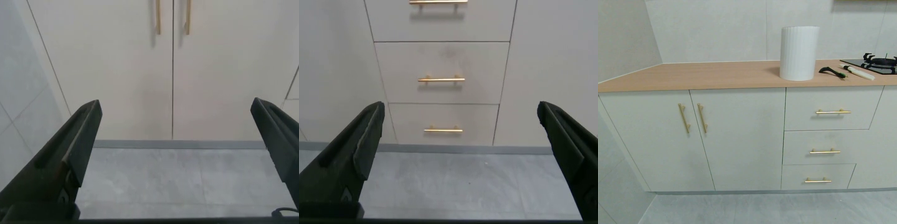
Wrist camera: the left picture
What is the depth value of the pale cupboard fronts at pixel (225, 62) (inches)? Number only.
25.0
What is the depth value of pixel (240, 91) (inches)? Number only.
27.2
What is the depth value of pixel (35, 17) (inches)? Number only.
24.0
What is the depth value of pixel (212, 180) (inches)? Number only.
32.6
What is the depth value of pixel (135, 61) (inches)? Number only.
25.9
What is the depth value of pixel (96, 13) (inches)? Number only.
22.9
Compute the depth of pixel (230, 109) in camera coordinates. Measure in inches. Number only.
29.1
